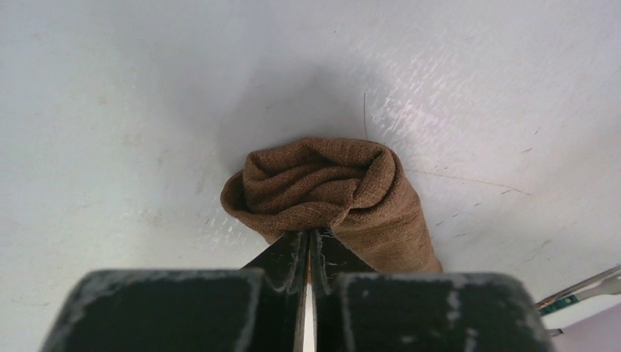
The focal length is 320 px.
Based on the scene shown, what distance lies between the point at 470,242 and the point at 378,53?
19.7 centimetres

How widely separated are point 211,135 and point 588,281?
566 mm

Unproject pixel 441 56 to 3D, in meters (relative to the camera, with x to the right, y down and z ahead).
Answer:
(0.049, -0.045, 0.117)

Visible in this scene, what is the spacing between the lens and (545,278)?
1.252 feet

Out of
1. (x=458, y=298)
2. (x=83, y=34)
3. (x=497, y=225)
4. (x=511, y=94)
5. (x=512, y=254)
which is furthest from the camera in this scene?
(x=512, y=254)

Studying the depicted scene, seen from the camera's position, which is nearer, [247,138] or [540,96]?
[247,138]

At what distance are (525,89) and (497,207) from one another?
4.00 inches

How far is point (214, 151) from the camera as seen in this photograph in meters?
0.124

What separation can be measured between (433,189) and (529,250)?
0.617ft

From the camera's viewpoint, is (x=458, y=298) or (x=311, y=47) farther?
(x=311, y=47)

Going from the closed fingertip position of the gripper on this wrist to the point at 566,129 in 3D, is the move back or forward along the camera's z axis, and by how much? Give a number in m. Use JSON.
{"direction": "forward", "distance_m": 0.020}

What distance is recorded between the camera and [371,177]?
0.408 feet

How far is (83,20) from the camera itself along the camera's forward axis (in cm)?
8.2

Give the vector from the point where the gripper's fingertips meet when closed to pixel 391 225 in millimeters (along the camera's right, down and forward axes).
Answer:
(40, 5, 2)

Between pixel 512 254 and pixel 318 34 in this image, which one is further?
pixel 512 254

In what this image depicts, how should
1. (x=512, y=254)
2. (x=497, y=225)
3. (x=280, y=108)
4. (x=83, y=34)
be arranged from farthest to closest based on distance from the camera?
(x=512, y=254), (x=497, y=225), (x=280, y=108), (x=83, y=34)

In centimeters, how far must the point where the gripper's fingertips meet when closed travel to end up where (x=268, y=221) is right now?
3.3

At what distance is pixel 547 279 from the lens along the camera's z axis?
0.391m

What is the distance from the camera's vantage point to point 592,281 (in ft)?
1.455

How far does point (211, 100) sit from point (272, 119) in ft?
0.077

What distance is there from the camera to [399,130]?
14.0cm

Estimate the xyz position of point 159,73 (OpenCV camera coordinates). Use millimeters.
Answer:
(-47, -32, 97)

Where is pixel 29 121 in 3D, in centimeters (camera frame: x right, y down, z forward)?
(-8.9, -1.8, 9.8)

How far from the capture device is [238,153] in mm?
127

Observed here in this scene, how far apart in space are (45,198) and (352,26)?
0.130 meters

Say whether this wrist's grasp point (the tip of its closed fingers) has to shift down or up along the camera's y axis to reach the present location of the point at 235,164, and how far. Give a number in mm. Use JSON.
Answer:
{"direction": "up", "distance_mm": 23}

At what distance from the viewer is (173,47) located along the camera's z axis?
0.093 metres
